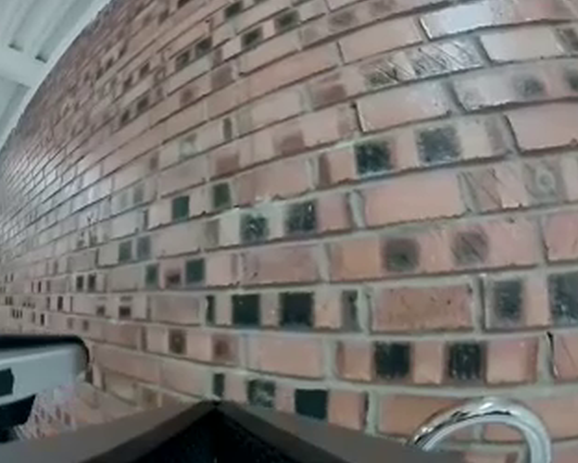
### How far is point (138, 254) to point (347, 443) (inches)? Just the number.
21.6

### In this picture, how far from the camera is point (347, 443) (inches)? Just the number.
2.8

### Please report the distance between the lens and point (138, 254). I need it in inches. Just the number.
20.1

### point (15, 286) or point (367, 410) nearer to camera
point (367, 410)

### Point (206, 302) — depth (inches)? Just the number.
16.5

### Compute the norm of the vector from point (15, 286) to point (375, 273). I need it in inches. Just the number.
58.8

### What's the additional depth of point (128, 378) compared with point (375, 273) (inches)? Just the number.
5.2

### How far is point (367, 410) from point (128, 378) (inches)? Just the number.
18.4

